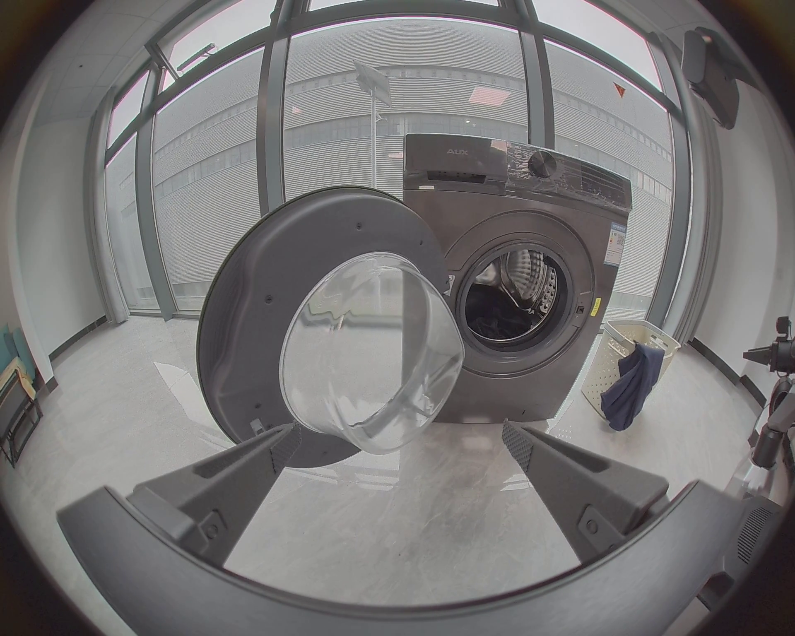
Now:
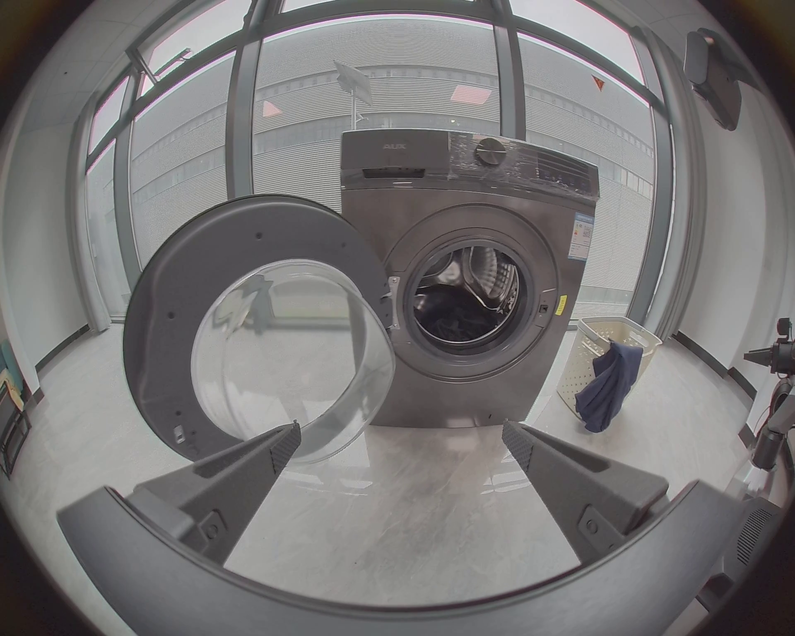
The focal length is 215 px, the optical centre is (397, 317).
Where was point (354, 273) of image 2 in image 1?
[425, 269]
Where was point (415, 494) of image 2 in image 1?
[455, 486]
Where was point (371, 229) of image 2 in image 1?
[431, 229]
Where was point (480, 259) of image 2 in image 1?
[514, 261]
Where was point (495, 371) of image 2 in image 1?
[533, 368]
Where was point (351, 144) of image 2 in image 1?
[415, 147]
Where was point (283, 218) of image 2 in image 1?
[379, 212]
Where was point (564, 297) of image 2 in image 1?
[598, 299]
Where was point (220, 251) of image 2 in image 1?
[323, 237]
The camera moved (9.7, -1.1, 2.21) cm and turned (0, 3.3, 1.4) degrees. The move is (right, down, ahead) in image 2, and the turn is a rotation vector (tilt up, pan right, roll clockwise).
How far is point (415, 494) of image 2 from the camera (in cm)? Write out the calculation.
Match in image 1: (455, 486)
Lens distortion: too large to triangulate
Depth by eye: about 49.2 cm
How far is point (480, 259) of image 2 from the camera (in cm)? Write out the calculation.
Match in image 1: (514, 261)
Lens distortion: too large to triangulate
Depth by eye: about 68.8 cm
